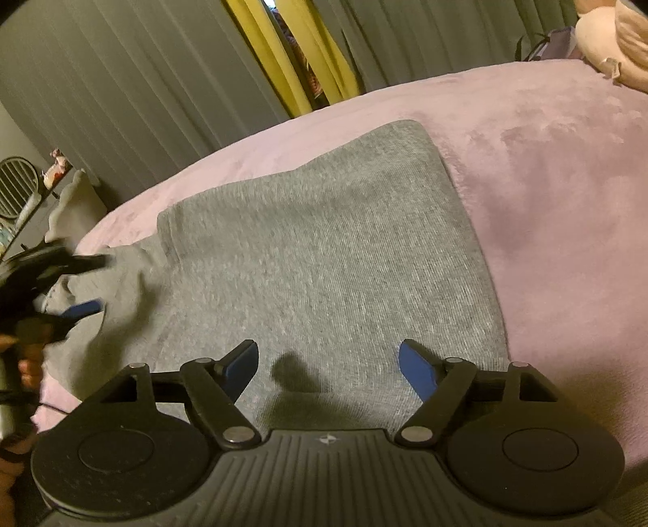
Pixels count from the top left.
[request] At which pixel can you see a pink blanket, and how far away, in centimeters?
[reply] 567,182, 18.7 cm
[request] Can you measure the yellow curtain strip @ 312,40 to the spot at 487,58 in centimeters?
[reply] 69.5 cm.
